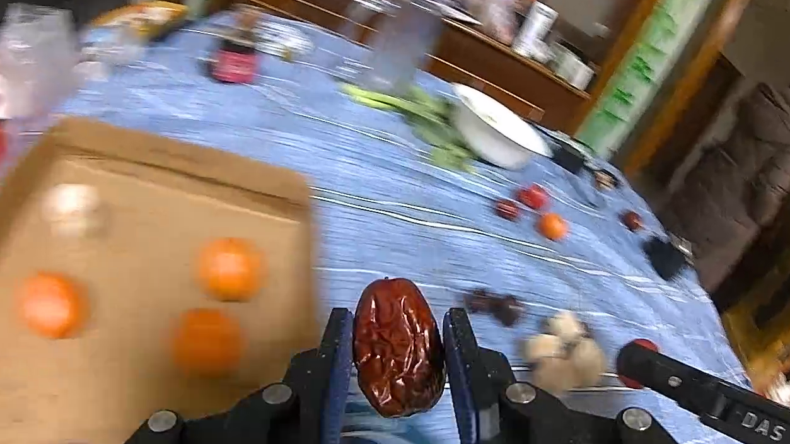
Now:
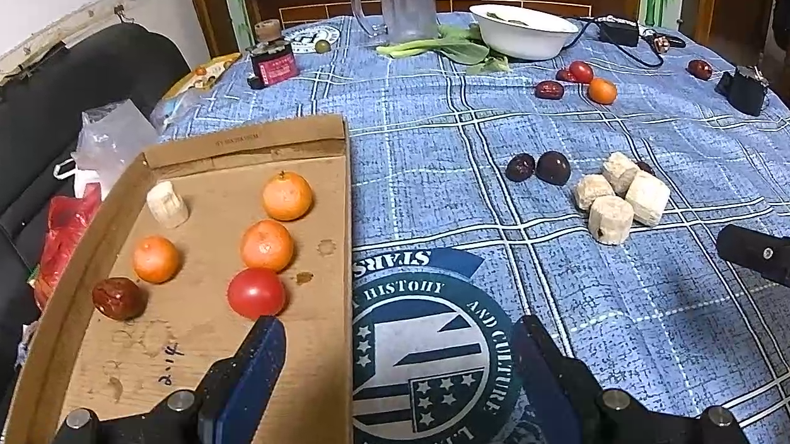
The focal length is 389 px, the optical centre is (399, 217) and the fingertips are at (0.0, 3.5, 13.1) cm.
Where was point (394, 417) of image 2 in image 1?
out of view
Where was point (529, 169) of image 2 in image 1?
[484, 304]
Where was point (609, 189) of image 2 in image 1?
[556, 352]
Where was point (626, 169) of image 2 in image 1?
[573, 332]
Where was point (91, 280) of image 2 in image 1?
out of view
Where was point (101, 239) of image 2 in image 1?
out of view
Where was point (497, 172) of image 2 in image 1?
[451, 297]
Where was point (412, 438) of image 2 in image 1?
out of view
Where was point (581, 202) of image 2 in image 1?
[529, 357]
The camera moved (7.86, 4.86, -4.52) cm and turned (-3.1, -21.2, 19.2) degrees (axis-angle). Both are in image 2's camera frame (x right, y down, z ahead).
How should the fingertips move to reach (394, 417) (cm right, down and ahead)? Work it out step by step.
Match in image 1: out of view, so can't triangulate
Depth ≈ 16.9 cm
Right of the camera ≈ -0.2 cm
Down from the camera ≈ 9.6 cm
Offset = (right, down, depth) − fingertips = (-0.2, 9.6, 16.9) − (0.0, 3.5, 13.1) = (-0.2, 6.1, 3.8) cm
Would the fingertips close on that exact spot? no
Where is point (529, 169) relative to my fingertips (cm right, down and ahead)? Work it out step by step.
Match in image 1: (484, 304)
Lens distortion: small
With the camera's turn undone = (484, 304) rotated by (3.1, 21.2, -19.2) degrees = (679, 231)
Parallax in x = 679 − 529 = 150 px
Pixels from centre = 679 − 399 = 280 px
Depth = (focal length × move right − pixels from centre × move ahead) ÷ parallax = (389 × 7.86 − 280 × (-4.52)) ÷ 150 = (3057.54 − (-1265.6)) ÷ 150 = 4323.14 ÷ 150 = 28.8 cm
Right of the camera ≈ 10.1 cm
Down from the camera ≈ -3.8 cm
Offset = (right, down, depth) − fingertips = (10.1, -3.8, 28.8) − (0.0, 3.5, 13.1) = (10.1, -7.3, 15.7) cm
Would the fingertips close on that exact spot? no
